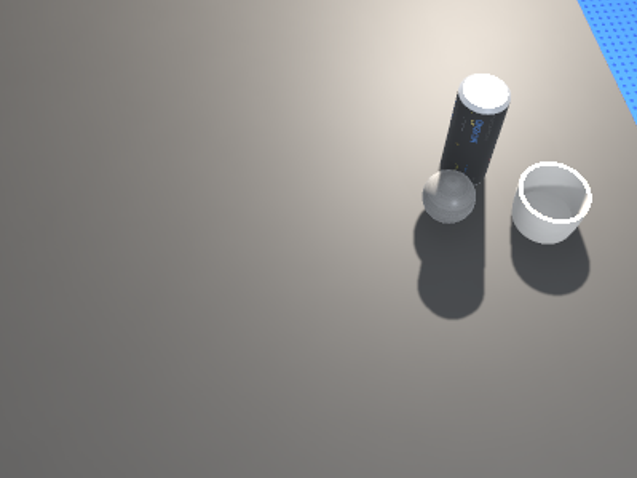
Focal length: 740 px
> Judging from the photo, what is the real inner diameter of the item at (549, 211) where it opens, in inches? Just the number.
2.7
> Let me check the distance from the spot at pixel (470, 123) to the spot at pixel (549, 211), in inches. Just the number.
6.0
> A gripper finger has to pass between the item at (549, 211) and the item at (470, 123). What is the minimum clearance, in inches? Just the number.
1.5
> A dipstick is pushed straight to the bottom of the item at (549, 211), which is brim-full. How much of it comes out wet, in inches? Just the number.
1.7
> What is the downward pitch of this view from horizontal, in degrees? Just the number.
60
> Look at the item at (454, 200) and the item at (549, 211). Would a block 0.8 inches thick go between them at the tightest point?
yes
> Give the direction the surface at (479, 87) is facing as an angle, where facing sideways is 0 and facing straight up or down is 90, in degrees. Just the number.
90
